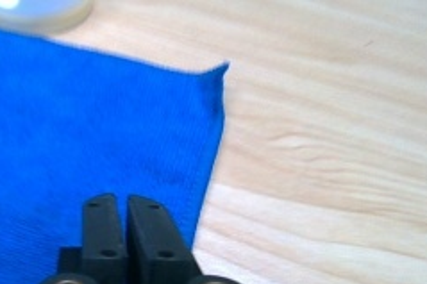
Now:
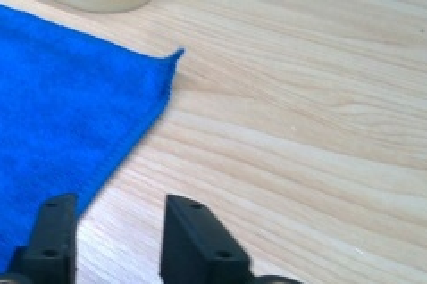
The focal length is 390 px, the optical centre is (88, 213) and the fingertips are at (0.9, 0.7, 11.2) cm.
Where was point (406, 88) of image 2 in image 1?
[348, 113]
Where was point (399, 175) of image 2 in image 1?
[332, 221]
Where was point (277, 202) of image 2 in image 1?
[203, 262]
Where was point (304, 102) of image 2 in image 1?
[241, 136]
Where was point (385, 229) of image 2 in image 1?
out of view
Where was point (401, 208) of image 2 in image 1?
[331, 260]
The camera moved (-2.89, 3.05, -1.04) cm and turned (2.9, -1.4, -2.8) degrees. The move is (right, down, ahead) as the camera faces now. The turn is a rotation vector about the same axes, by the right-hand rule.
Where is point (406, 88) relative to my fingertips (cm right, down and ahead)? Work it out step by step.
In image 1: (348, 113)
Lens distortion: small
With the camera's turn undone = (348, 113) rotated by (-2.9, 1.4, 2.8) degrees = (363, 145)
Shift in y = 145 - 88 = 57 px
Pixels from centre = 145 - 213 = -68 px
Depth = (focal length * move down - pixels from centre * move ahead) / shift = (390 * 3.05 - (-68) * (-1.04)) / 57 = (1189.5 - 70.72) / 57 = 1118.78 / 57 = 19.6 cm
Right of the camera ~ 16.2 cm
Down from the camera ~ -6.4 cm
From the fingertips = (right, down, depth) - fingertips = (16.2, -6.4, 19.6) - (0.9, 0.7, 11.2) = (15.3, -7.1, 8.4) cm
Between the fingers? no
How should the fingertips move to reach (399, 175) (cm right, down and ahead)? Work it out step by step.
In image 1: (332, 221)
Lens distortion: small
With the camera's turn undone = (332, 221) rotated by (-2.9, 1.4, 2.8) degrees = (345, 253)
Shift in y = 253 - 175 = 78 px
Pixels from centre = 253 - 213 = 40 px
Depth = (focal length * move down - pixels from centre * move ahead) / shift = (390 * 3.05 - 40 * (-1.04)) / 78 = (1189.5 - (-41.6)) / 78 = 1231.1 / 78 = 15.8 cm
Right of the camera = (x - centre x) * depth / focal length = (399 - 88) * 15.8 / 390 = 12.6 cm
Down from the camera = (y - centre y) * depth / focal length = (175 - 213) * 15.8 / 390 = -1.5 cm
From the fingertips = (right, down, depth) - fingertips = (12.6, -1.5, 15.8) - (0.9, 0.7, 11.2) = (11.7, -2.2, 4.6) cm
Between the fingers? no
